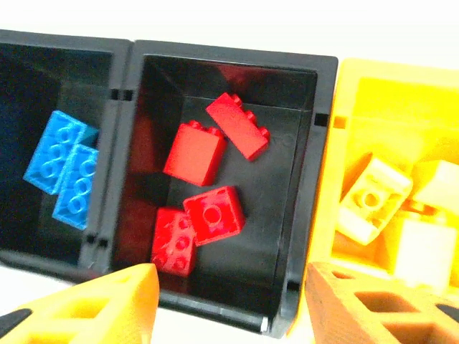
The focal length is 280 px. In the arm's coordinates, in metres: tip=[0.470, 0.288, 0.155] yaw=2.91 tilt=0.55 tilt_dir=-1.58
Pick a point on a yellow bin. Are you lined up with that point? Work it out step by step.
Yellow bin: at (346, 129)
Going straight down, the gripper lands at: (253, 229)
Offset right in the picture ≈ 0.054 m
Offset up in the picture ≈ 0.061 m
Picture right, in the arm's axes = (cos(yaw), sin(yaw)) = (cos(2.91), sin(2.91)) = (-0.973, 0.230)
Picture up, in the arm's axes = (-sin(yaw), cos(yaw)) = (-0.230, -0.973)
Move = offset right · picture right + offset up · picture up = 0.054 · (-0.973, 0.230) + 0.061 · (-0.230, -0.973) = (-0.067, -0.047) m
Target = tip + move = (0.470, 0.288) + (-0.067, -0.047) = (0.403, 0.241) m
Length of the move = √((-0.067)² + (-0.047)²) = 0.082 m
Lined up (within 0.02 m)? 0.082 ≥ 0.02, so no
